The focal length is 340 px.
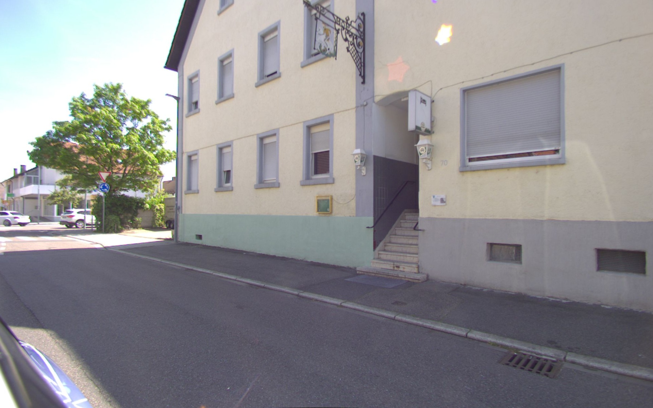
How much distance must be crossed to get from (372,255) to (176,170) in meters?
10.8

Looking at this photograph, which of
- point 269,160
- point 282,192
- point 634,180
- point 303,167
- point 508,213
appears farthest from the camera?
point 269,160

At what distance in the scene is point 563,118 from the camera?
18.6ft

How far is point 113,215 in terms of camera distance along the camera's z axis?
78.3 feet

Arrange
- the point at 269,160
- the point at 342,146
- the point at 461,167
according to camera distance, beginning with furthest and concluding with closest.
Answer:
the point at 269,160
the point at 342,146
the point at 461,167

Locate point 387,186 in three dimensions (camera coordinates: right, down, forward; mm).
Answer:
(1620, -385, 8358)

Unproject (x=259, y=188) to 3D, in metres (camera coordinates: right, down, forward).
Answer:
(-2.04, -0.44, 11.21)

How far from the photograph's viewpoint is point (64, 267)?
903cm

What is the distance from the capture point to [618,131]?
506 centimetres

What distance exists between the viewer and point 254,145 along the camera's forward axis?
37.6 feet

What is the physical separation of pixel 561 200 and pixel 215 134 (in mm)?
11485

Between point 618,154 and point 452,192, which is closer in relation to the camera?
point 618,154

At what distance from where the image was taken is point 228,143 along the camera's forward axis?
12589 mm

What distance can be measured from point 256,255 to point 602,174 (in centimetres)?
874

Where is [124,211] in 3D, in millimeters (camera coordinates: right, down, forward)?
(-14300, 621, 24711)

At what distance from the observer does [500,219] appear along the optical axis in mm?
6113

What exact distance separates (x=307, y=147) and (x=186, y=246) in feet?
23.6

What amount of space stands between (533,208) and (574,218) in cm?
59

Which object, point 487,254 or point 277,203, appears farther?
point 277,203

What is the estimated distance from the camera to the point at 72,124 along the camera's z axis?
2135cm

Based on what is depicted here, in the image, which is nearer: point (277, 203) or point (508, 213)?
point (508, 213)

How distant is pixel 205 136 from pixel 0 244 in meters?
10.2

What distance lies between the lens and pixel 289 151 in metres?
10.1
